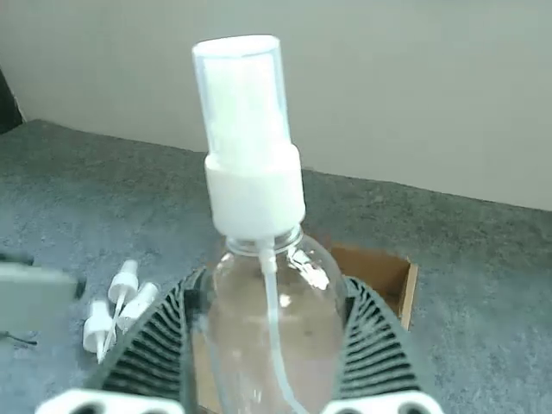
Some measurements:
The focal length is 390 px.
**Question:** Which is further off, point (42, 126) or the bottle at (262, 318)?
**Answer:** Point (42, 126)

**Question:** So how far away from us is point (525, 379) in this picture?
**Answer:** Around 263 millimeters

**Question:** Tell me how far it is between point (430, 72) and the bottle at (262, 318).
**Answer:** Around 349 millimeters

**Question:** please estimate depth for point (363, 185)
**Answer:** Around 456 millimeters

